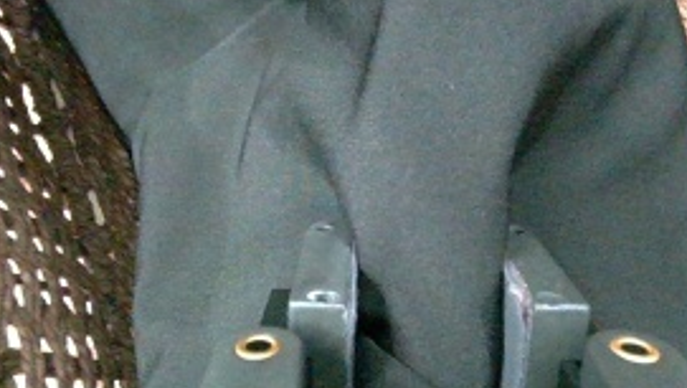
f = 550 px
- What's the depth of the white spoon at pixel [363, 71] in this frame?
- can't see any white spoon
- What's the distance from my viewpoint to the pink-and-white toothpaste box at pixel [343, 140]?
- pink-and-white toothpaste box not visible
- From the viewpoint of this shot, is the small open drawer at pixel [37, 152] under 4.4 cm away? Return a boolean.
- can't see any small open drawer
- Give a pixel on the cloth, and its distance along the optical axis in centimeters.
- [457, 92], 9.2 cm
